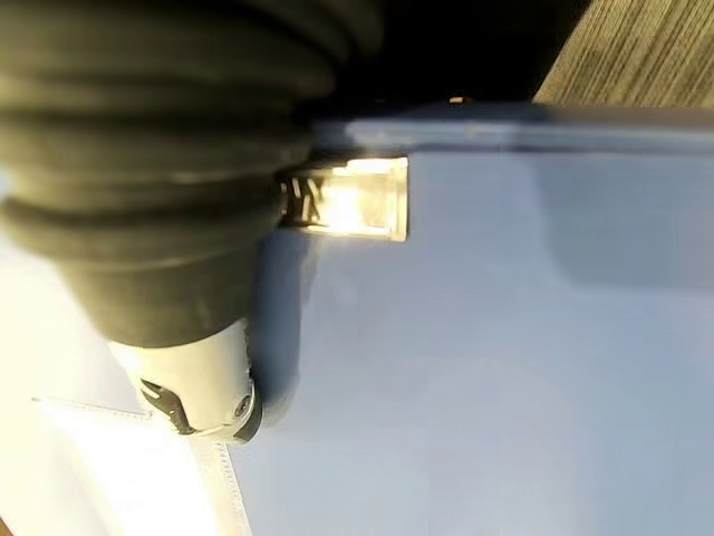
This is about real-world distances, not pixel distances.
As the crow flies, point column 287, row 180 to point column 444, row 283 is 4 centimeters.
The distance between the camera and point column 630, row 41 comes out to 53 centimeters.
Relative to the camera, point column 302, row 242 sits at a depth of 8 centimeters.
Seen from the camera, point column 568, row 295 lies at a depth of 7 centimeters.
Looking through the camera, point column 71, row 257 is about 6 centimeters away.
